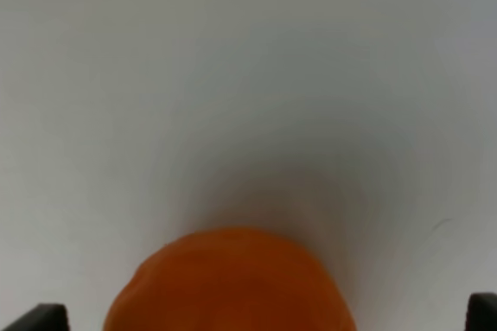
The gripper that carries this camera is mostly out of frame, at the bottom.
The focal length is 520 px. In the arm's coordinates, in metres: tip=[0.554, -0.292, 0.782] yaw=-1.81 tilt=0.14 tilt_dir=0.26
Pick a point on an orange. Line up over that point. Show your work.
Orange: at (227, 320)
Where the gripper would land: (268, 327)
Error right in the picture ~ -0.009 m
Error up in the picture ~ 0.003 m
Picture right, in the arm's axes = (cos(yaw), sin(yaw)) = (cos(-1.81), sin(-1.81)) = (-0.237, -0.972)
Picture up, in the arm's axes = (-sin(yaw), cos(yaw)) = (0.972, -0.237)
Move = error right * picture right + error up * picture up = -0.009 * (-0.237, -0.972) + 0.003 * (0.972, -0.237) = (0.005, 0.008) m
Goal = tip + move = (0.554, -0.292) + (0.005, 0.008) = (0.559, -0.284) m
Length of the move = sqrt(0.005**2 + 0.008**2) = 0.009 m
Already lined up (within 0.02 m)? 0.009 < 0.02, so yes
